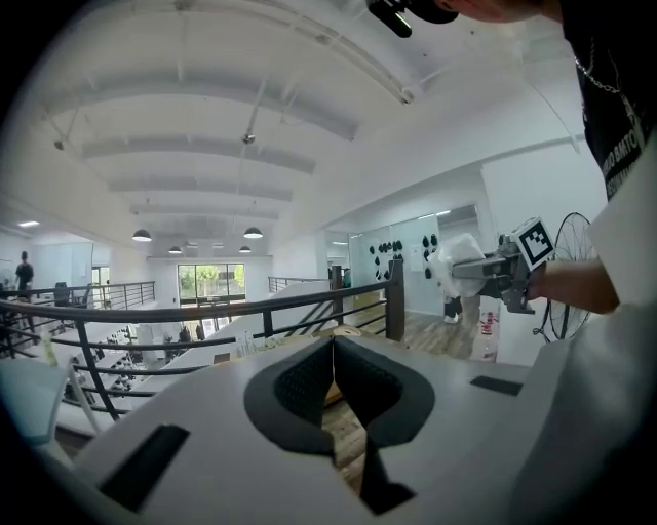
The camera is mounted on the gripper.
- Tell me how far into the scene pixel (x=320, y=281) sits, measured from the camera. Reply in plain English.
- Its depth is about 296 cm.
- Which is further into the scene, pixel (x=400, y=241) or pixel (x=252, y=166)? Reply in plain English.
- Farther: pixel (x=400, y=241)
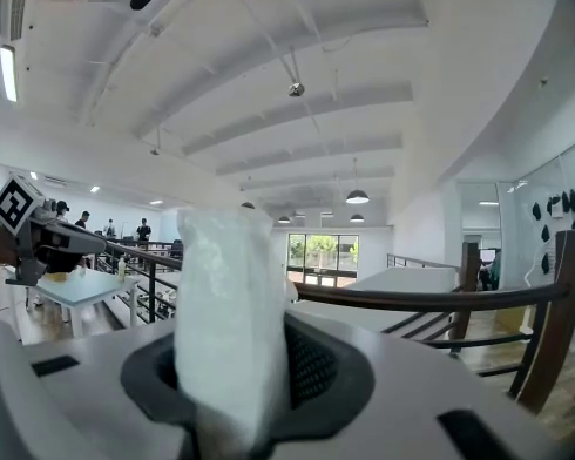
- Tell me how far into the scene pixel (x=407, y=149) sits, measured from the camera. Reply in plain English.
- Its depth is about 343 cm.
- Which is further into the scene, pixel (x=347, y=293) or pixel (x=216, y=81)? Reply in plain English.
- Farther: pixel (x=216, y=81)
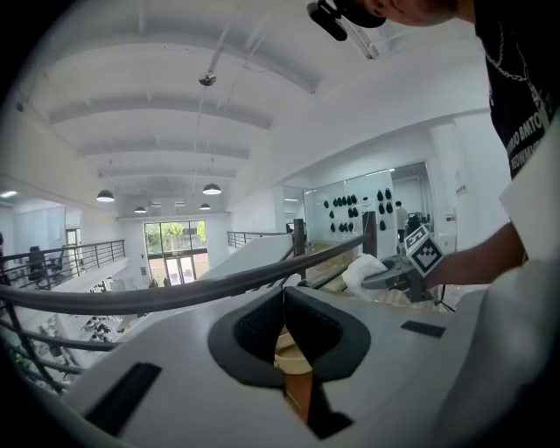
- Tell me how far into the scene pixel (x=198, y=215) sits, measured from the camera. Reply in plain English.
- Its depth is about 548 cm.
- Which is further into the scene, pixel (x=178, y=249) or pixel (x=315, y=109)? Reply in plain English.
- Farther: pixel (x=178, y=249)
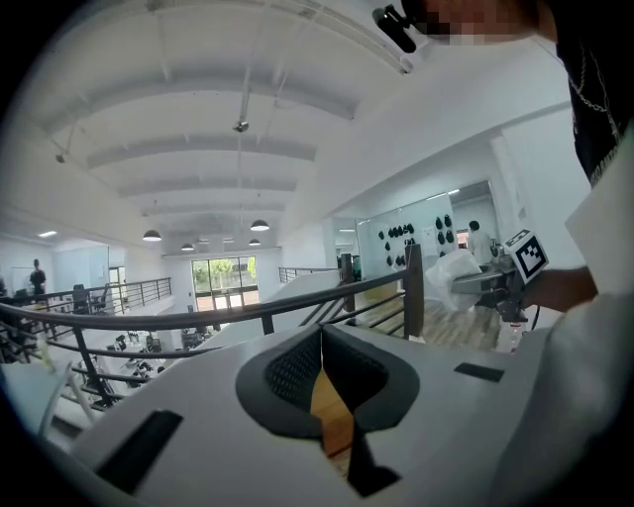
- Tell me how far into the scene pixel (x=381, y=160) sits, measured from the camera. Reply in plain English.
- Its depth is about 178 cm.
- Which is further into the scene, pixel (x=195, y=309) or pixel (x=185, y=215)? Reply in plain English.
- Farther: pixel (x=195, y=309)
